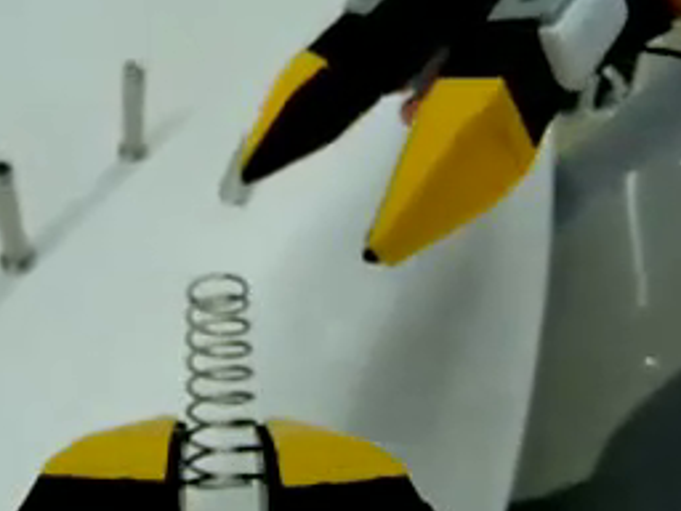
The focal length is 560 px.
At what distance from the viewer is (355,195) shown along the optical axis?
1.046 feet

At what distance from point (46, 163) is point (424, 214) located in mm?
229

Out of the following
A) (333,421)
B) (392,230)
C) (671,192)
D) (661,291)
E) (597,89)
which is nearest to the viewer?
(392,230)

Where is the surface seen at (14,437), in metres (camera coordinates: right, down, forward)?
(-0.116, 0.074, 0.179)

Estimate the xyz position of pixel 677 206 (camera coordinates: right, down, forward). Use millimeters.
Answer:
(205, -19, 297)

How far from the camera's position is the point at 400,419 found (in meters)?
0.23

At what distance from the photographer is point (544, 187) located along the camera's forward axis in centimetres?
37.4

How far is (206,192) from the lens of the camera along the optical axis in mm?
290

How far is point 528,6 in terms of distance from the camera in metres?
0.13

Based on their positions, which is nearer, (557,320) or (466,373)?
(466,373)

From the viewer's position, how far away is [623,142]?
35.6 cm

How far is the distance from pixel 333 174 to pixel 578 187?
183 millimetres

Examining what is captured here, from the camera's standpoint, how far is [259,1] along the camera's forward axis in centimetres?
46.3

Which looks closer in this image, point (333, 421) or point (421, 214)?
point (421, 214)

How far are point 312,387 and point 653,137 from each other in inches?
10.80

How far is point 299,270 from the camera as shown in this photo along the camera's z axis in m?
0.27

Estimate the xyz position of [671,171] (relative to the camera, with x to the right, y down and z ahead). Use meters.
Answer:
(0.211, -0.041, 0.310)

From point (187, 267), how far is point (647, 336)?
0.24 metres

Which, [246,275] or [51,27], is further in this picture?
[51,27]

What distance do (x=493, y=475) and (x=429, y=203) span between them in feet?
0.50

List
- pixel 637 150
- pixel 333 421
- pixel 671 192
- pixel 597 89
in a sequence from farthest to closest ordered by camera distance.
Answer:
pixel 597 89, pixel 637 150, pixel 671 192, pixel 333 421

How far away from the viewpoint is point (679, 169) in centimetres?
30.5

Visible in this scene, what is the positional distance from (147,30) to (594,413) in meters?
0.40
